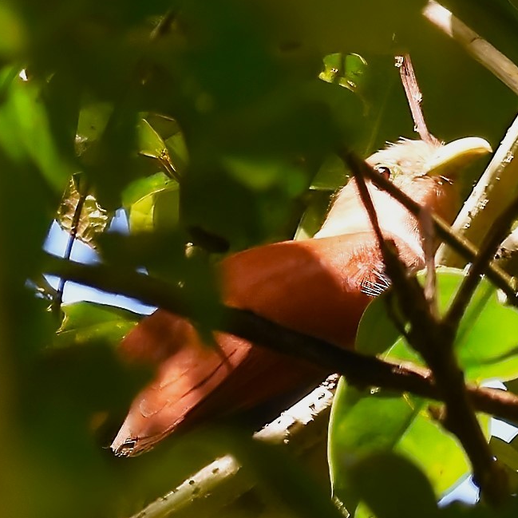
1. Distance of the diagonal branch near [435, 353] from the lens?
62.9cm
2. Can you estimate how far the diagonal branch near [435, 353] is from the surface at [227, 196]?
10.2cm
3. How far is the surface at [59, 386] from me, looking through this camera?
55.8cm
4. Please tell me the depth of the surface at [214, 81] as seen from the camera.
57.1cm
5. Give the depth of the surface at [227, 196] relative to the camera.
62.5cm
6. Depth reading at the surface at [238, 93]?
57.1cm
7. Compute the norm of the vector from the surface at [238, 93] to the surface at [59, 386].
12.2cm
